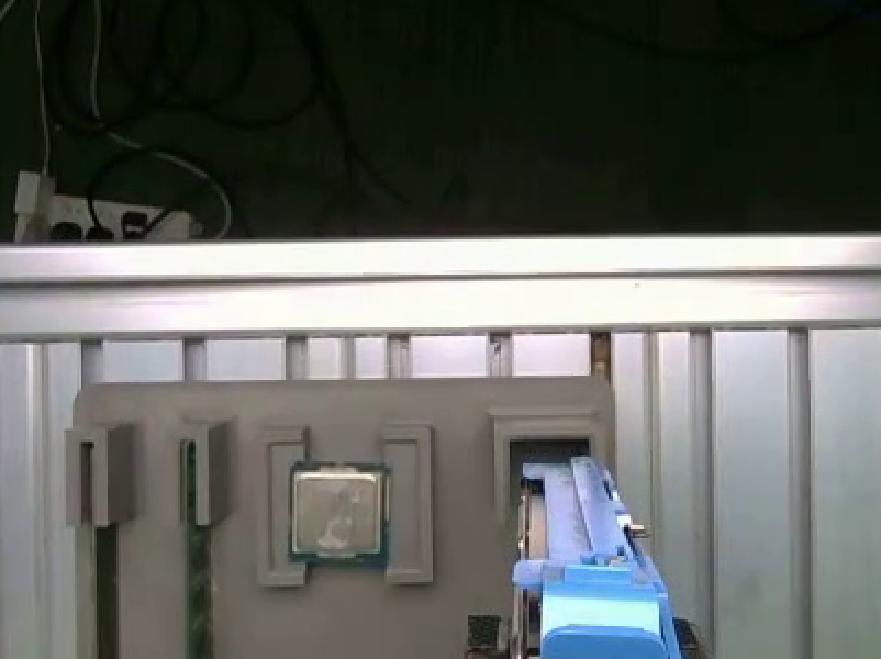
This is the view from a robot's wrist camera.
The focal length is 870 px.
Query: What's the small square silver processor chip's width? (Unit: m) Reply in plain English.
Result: Approximately 0.034 meters.
